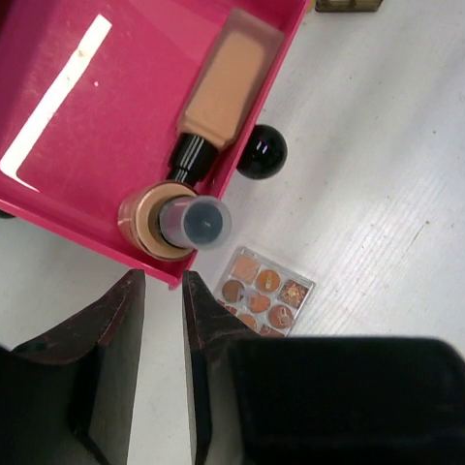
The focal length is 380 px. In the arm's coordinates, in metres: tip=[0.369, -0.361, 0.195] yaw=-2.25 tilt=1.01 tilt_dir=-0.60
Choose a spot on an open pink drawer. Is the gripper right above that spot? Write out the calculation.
Open pink drawer: at (58, 116)
Where the gripper would land: (199, 281)
Error right in the image ~ -0.069 m
Error up in the image ~ 0.092 m
Image right, in the arm's axes = (cos(yaw), sin(yaw)) = (cos(-2.25), sin(-2.25)) = (-0.628, -0.778)
Image up, in the arm's axes = (-sin(yaw), cos(yaw)) = (0.778, -0.628)
Move = error right * image right + error up * image up = -0.069 * (-0.628, -0.778) + 0.092 * (0.778, -0.628) = (0.115, -0.004) m
Target = tip + move = (0.369, -0.361) + (0.115, -0.004) = (0.484, -0.365) m
Distance to move = sqrt(0.115**2 + (-0.004)**2) = 0.115 m
Lined up (within 0.02 m)? 0.115 >= 0.02, so no
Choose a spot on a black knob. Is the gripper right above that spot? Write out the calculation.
Black knob: at (261, 152)
Where the gripper would land: (199, 281)
Error right in the image ~ 0.043 m
Error up in the image ~ 0.067 m
Image right, in the arm's axes = (cos(yaw), sin(yaw)) = (cos(-2.25), sin(-2.25)) = (-0.628, -0.778)
Image up, in the arm's axes = (-sin(yaw), cos(yaw)) = (0.778, -0.628)
Move = error right * image right + error up * image up = 0.043 * (-0.628, -0.778) + 0.067 * (0.778, -0.628) = (0.025, -0.076) m
Target = tip + move = (0.369, -0.361) + (0.025, -0.076) = (0.394, -0.437) m
Distance to move = sqrt(0.025**2 + (-0.076)**2) = 0.080 m
Lined up (within 0.02 m)? 0.080 >= 0.02, so no
